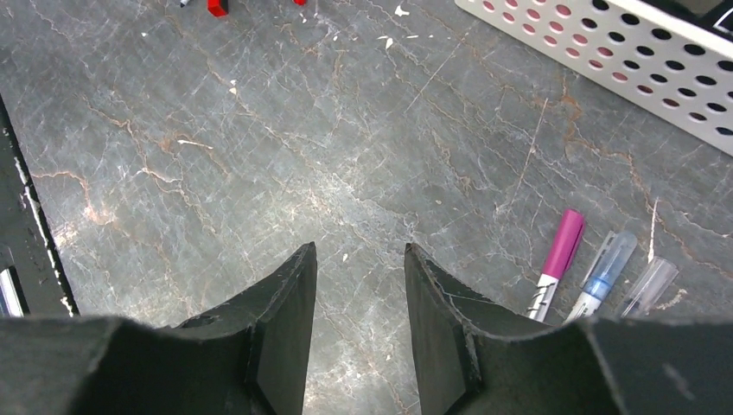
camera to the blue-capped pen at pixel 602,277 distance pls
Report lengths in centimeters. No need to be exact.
approximately 22 centimeters
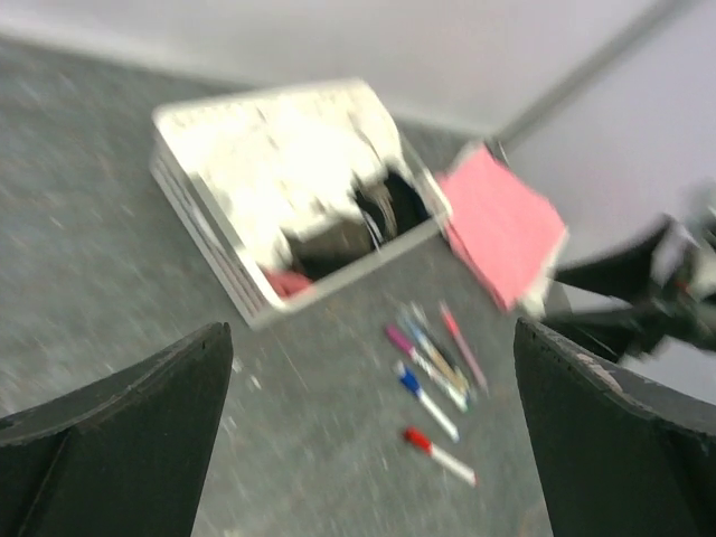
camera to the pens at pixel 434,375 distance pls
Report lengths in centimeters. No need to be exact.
approximately 57 centimeters
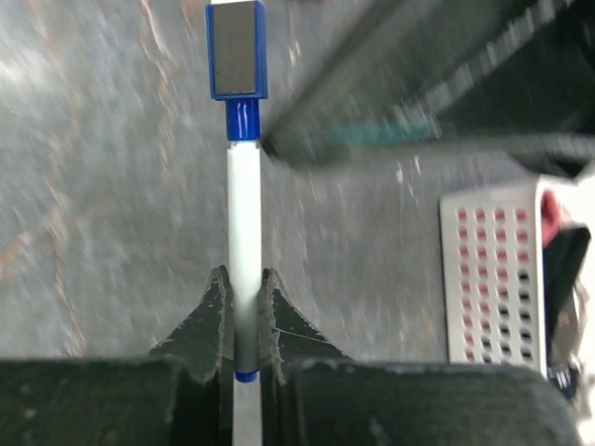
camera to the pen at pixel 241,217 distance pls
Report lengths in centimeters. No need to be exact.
approximately 12 centimeters
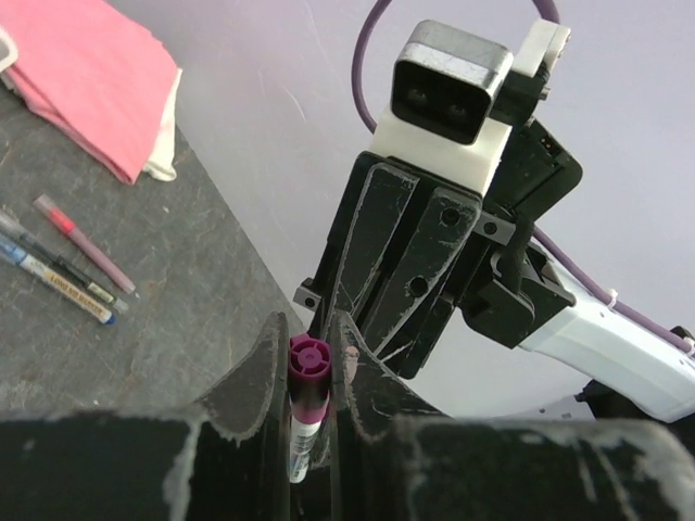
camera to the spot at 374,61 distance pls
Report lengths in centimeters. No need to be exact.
approximately 65 centimeters
